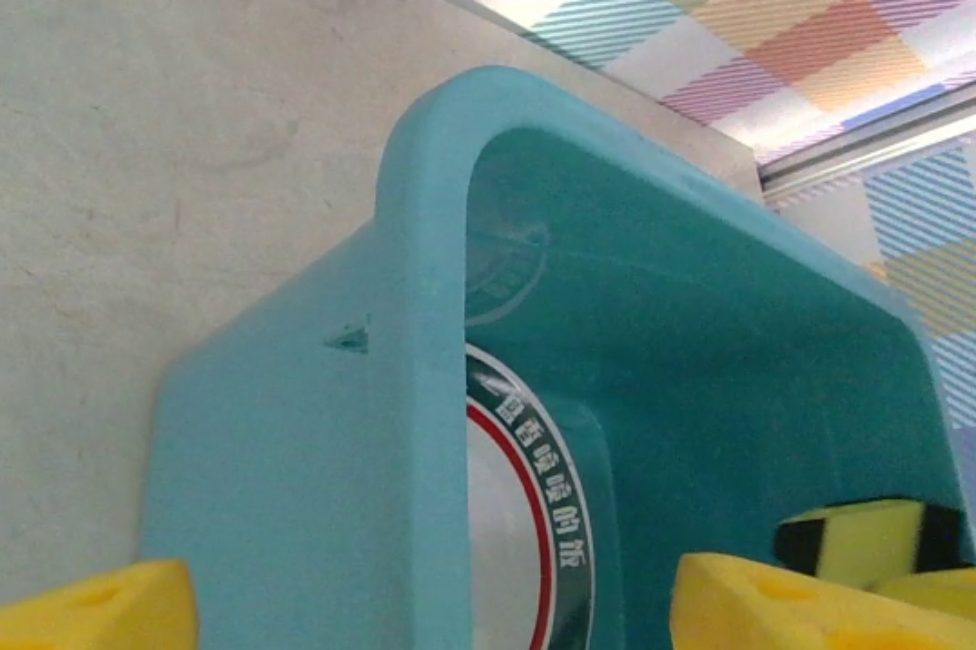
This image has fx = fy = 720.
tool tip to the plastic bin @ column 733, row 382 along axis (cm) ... 27
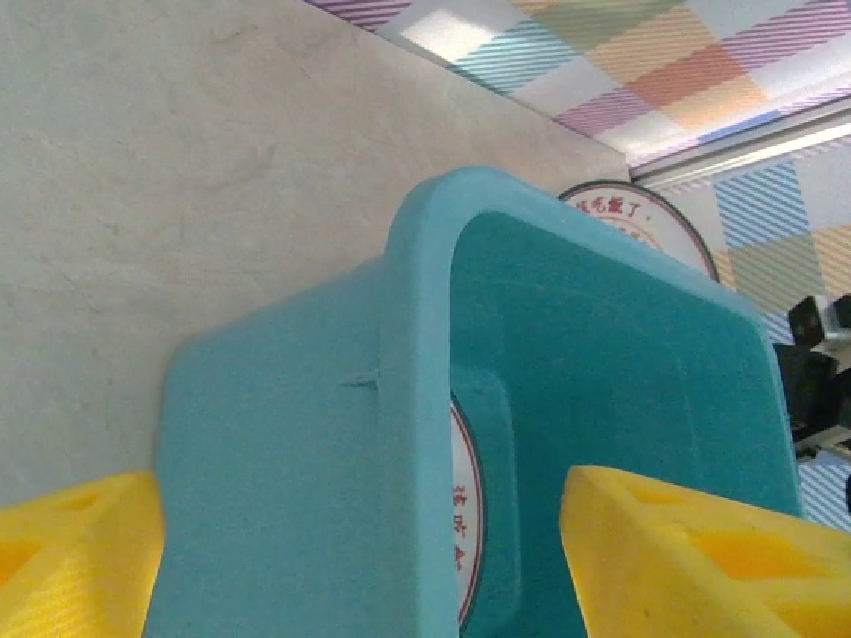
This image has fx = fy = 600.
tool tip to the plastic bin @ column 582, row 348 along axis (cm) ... 26
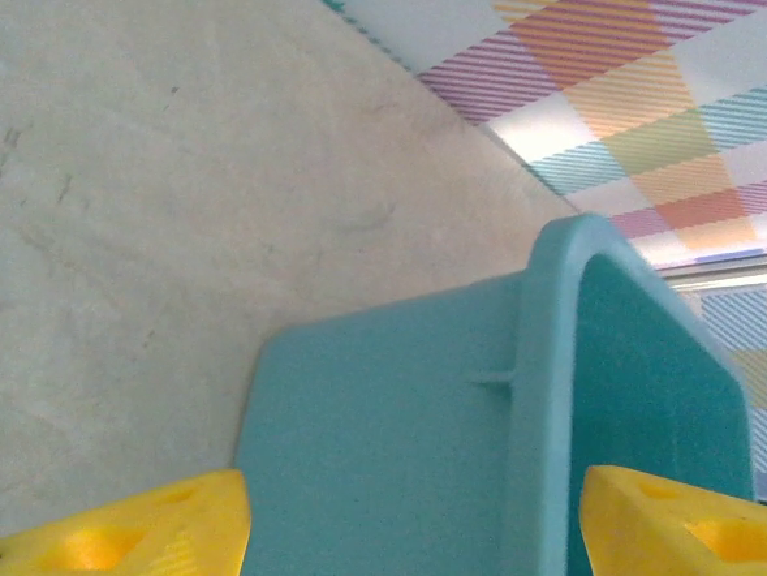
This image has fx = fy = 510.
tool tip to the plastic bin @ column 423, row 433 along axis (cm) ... 7
